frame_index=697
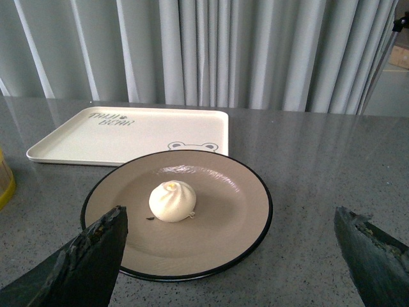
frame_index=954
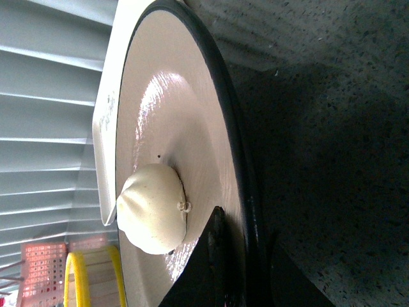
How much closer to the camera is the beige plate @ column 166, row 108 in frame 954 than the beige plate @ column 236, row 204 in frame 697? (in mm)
156 millimetres
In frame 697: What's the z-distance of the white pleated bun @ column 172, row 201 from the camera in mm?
297 millimetres
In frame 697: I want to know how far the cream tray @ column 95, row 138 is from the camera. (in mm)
547 millimetres
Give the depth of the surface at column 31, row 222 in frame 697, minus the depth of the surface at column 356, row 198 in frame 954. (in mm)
235 millimetres
